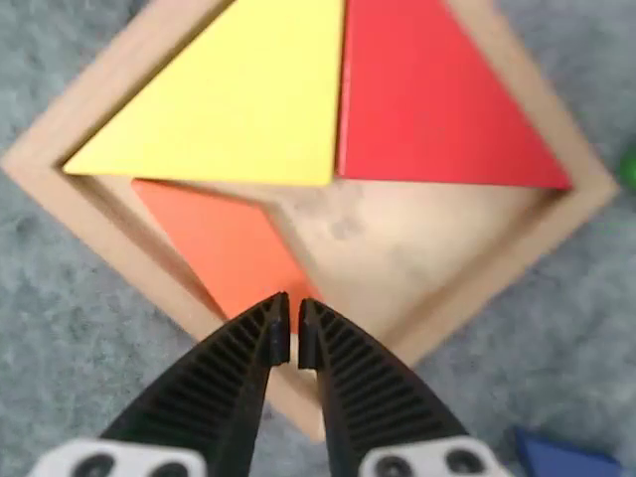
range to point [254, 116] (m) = 0.12
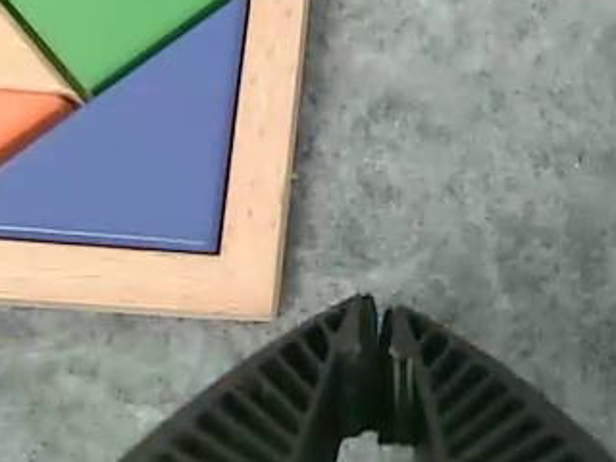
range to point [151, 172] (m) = 0.15
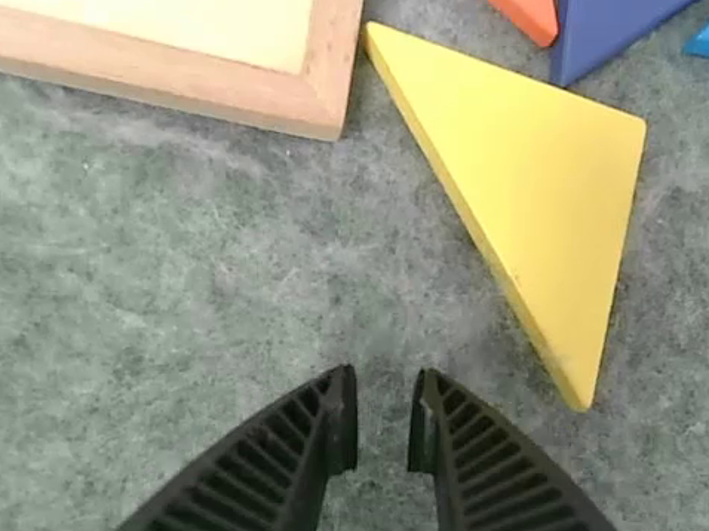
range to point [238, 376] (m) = 0.14
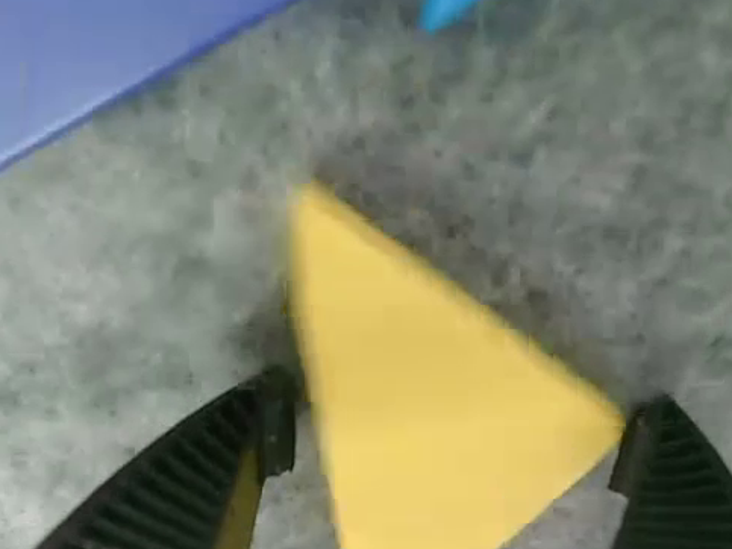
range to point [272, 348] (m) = 0.11
